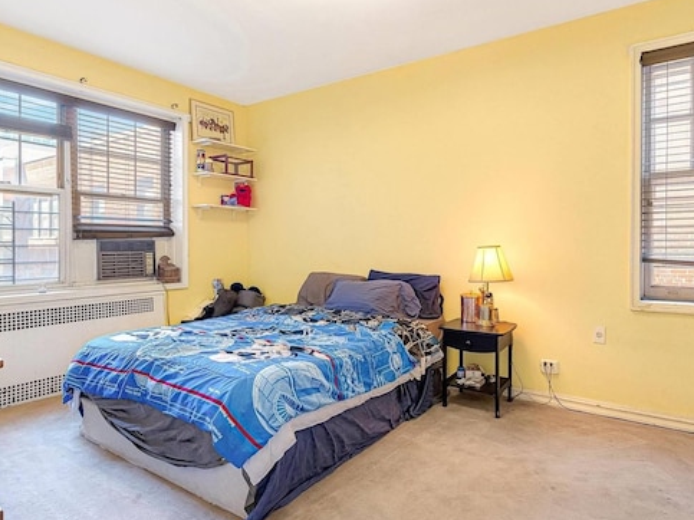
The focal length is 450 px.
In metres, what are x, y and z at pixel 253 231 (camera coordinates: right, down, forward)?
(-1.01, -0.31, 4.94)

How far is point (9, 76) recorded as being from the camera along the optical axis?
3282mm

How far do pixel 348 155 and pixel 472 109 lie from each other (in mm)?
1217

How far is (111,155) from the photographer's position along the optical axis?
3.96 meters

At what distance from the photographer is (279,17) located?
2992mm

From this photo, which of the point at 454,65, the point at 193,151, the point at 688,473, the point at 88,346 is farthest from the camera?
the point at 193,151

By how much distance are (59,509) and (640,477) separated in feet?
8.77

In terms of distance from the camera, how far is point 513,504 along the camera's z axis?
1.97 meters

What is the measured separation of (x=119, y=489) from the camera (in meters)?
2.17

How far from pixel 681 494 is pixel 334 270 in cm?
298

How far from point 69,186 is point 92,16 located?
133cm

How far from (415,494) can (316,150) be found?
10.5 feet

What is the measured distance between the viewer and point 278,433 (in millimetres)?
1938

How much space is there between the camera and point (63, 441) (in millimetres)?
2679

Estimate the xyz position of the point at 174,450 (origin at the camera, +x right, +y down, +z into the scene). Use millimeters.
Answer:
(-788, 872, 2125)

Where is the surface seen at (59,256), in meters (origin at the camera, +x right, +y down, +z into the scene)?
(-2.28, -0.04, 3.67)

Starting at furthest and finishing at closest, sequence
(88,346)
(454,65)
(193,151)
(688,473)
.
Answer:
(193,151) > (454,65) > (88,346) > (688,473)

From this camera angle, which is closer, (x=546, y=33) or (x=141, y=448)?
(x=141, y=448)

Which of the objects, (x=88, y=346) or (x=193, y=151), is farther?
(x=193, y=151)

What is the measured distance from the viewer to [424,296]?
11.4 ft

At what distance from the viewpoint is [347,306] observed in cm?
350

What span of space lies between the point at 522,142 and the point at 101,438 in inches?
129

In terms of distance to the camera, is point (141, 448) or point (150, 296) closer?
point (141, 448)
